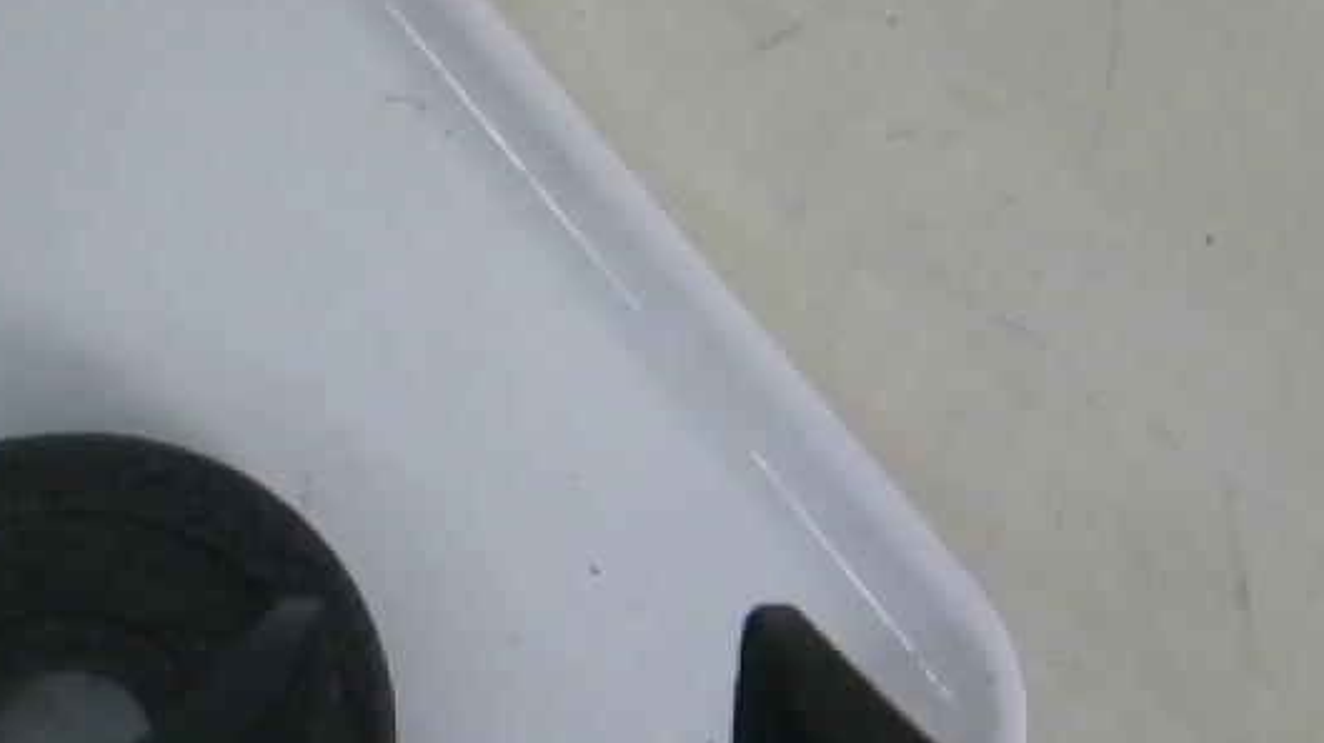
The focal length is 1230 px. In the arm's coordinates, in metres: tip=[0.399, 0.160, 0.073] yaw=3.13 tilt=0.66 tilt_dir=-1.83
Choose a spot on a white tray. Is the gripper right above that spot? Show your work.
White tray: pixel (141, 138)
Where the gripper would land: (448, 695)
Gap right in the picture ≈ -0.057 m
Gap up in the picture ≈ 0.090 m
Picture right, in the arm's axes = (cos(yaw), sin(yaw)) = (cos(3.13), sin(3.13)) = (-1.000, 0.012)
Picture up, in the arm's axes = (-sin(yaw), cos(yaw)) = (-0.012, -1.000)
Move = gap right * picture right + gap up * picture up = -0.057 * (-1.000, 0.012) + 0.090 * (-0.012, -1.000) = (0.056, -0.091) m
New position = tip + move = (0.399, 0.160) + (0.056, -0.091) = (0.455, 0.069) m
Length of the move = sqrt(0.056^2 + (-0.091)^2) = 0.107 m
Lined up (within 0.02 m)? 0.107 >= 0.02, so no
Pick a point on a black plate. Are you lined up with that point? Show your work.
Black plate: pixel (38, 714)
Where the gripper would land: (448, 695)
Gap right in the picture ≈ -0.060 m
Gap up in the picture ≈ -0.004 m
Picture right, in the arm's axes = (cos(yaw), sin(yaw)) = (cos(3.13), sin(3.13)) = (-1.000, 0.012)
Picture up, in the arm's axes = (-sin(yaw), cos(yaw)) = (-0.012, -1.000)
Move = gap right * picture right + gap up * picture up = -0.060 * (-1.000, 0.012) + (-0.004) * (-0.012, -1.000) = (0.060, 0.003) m
New position = tip + move = (0.399, 0.160) + (0.060, 0.003) = (0.459, 0.163) m
Length of the move = sqrt(0.060^2 + 0.003^2) = 0.060 m
Lined up (within 0.02 m)? 0.060 >= 0.02, so no
